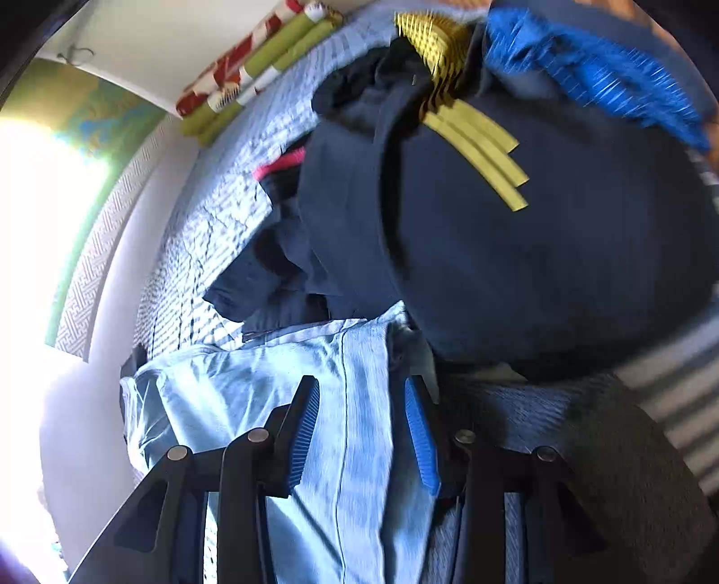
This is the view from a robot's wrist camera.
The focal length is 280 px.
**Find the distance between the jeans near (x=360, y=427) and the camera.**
5.0 inches

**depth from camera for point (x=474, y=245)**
3.9 inches

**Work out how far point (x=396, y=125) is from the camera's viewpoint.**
4.6 inches

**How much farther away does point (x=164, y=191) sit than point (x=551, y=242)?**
38.1 inches

